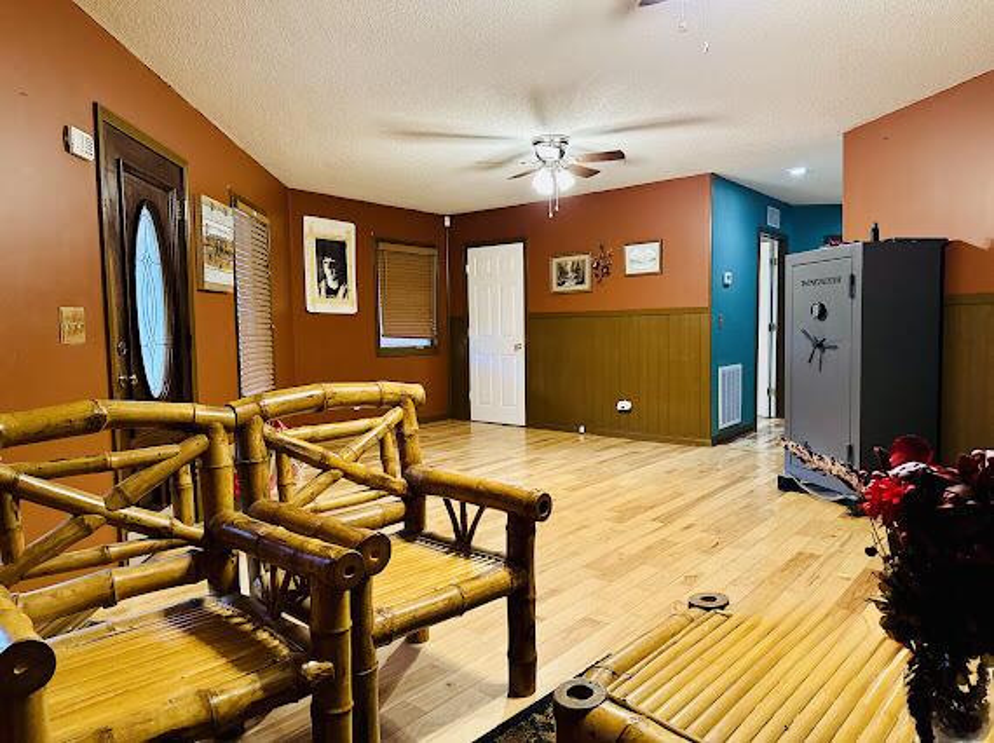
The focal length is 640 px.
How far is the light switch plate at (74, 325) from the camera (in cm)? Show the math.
Opposite edges: (72, 306), (72, 344)
Actual span ~ 16.0 cm
Span in the image = 344 - 306 = 38 px
Depth = focal length * actual span / span in the image = 640 * 16.0 / 38 = 269.5 cm
